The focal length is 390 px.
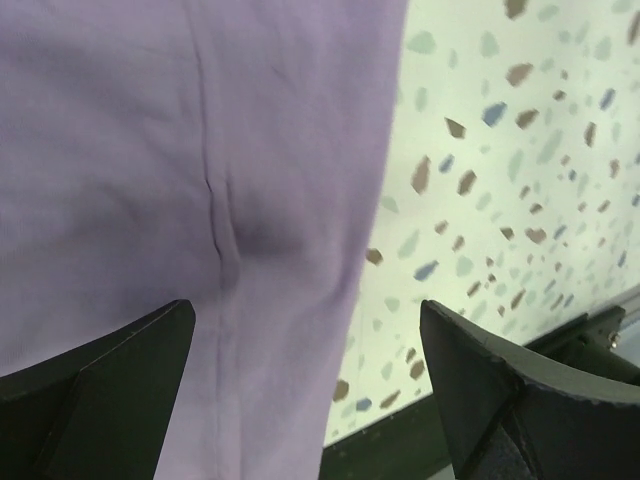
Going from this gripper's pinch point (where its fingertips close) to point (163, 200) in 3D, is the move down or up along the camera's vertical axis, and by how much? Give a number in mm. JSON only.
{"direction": "up", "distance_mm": 41}

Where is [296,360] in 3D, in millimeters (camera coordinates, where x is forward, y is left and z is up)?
(225, 17, -68)

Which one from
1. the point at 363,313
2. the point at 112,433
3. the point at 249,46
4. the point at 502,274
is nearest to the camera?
the point at 112,433

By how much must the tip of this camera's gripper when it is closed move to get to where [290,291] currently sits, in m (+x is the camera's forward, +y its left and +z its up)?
(0.054, 0.010, -0.001)

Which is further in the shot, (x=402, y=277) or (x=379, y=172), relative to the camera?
(x=402, y=277)

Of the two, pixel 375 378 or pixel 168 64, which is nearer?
pixel 168 64

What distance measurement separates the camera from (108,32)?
12.3cm

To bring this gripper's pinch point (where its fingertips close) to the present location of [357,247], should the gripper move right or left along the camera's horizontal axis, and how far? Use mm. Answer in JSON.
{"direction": "right", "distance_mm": 25}

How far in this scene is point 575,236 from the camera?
338 mm

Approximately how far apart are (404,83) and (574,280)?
0.971 ft

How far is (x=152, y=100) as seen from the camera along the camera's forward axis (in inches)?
5.38

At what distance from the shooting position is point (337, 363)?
24.4 cm

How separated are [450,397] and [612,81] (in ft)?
0.92

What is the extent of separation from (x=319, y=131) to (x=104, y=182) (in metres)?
0.09

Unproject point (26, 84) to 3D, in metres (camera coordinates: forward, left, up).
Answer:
(0.118, 0.092, 0.049)

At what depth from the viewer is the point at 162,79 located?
0.14 m

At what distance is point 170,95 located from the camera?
13.9 centimetres

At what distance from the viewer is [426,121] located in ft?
0.67

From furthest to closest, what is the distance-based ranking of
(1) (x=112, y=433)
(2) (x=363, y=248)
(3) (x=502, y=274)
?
(3) (x=502, y=274)
(2) (x=363, y=248)
(1) (x=112, y=433)

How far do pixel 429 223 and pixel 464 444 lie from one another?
0.494ft

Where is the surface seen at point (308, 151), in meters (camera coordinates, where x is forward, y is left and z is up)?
(0.176, 0.008, 0.041)

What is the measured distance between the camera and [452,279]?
27.0 cm

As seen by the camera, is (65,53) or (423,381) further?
(423,381)

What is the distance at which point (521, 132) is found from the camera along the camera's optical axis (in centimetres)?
24.5

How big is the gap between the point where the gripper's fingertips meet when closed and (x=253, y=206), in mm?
53

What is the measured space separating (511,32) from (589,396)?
0.692 ft

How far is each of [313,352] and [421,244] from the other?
92 millimetres
